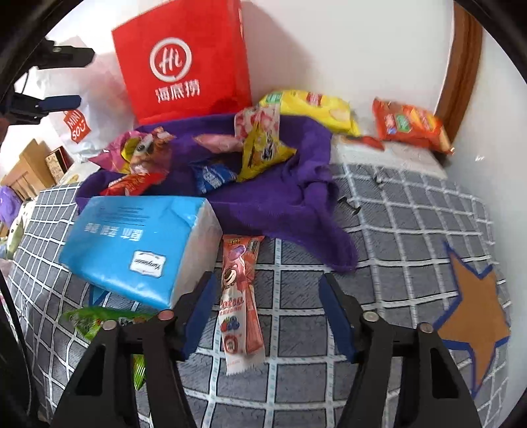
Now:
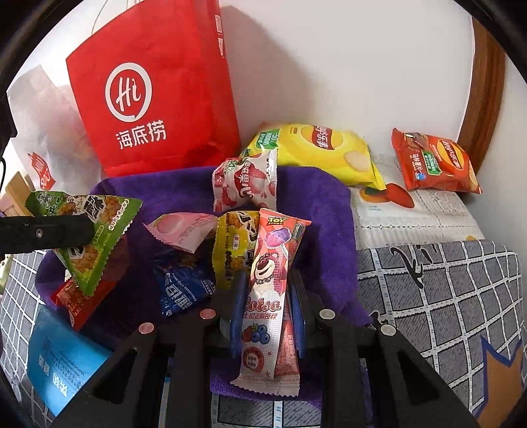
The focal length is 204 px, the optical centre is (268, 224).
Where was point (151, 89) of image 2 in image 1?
[190, 58]
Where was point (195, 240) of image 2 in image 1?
[227, 146]
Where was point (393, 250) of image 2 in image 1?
[359, 166]
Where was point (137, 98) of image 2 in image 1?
[178, 64]
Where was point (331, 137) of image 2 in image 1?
[321, 99]
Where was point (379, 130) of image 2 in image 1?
[363, 99]
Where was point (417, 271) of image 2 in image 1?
[378, 181]
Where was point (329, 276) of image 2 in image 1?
[310, 163]
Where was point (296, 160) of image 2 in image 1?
[293, 111]
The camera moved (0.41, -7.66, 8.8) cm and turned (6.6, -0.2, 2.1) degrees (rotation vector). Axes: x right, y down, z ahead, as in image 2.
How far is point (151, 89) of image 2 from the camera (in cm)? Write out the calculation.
In image 1: (190, 58)
Lens distortion: too large to triangulate
Depth by eye ≈ 16.7 cm
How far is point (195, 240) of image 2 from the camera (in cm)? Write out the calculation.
In image 1: (227, 146)
Lens distortion: too large to triangulate
Depth by eye ≈ 14.8 cm
